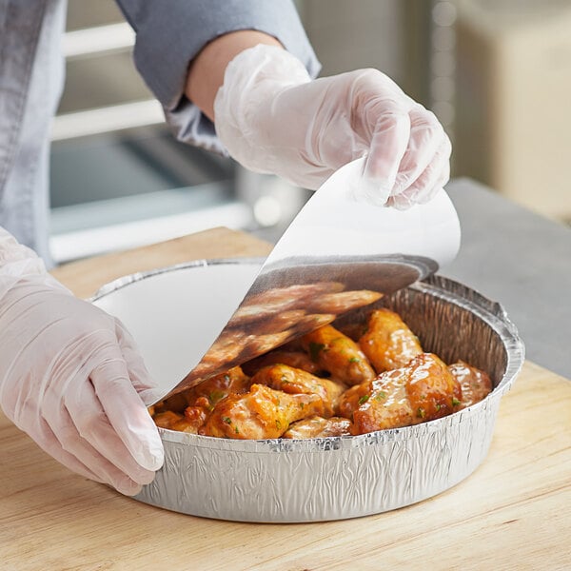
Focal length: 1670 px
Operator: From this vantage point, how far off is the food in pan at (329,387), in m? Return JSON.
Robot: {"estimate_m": 0.898}
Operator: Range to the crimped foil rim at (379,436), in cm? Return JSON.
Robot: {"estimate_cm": 80.3}
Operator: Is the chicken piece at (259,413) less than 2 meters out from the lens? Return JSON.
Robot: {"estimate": true}
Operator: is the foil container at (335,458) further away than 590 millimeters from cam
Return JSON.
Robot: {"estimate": true}
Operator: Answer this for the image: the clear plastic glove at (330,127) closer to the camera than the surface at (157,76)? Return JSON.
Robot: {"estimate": true}
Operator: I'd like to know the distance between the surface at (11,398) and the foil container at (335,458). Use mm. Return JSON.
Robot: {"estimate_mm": 168}
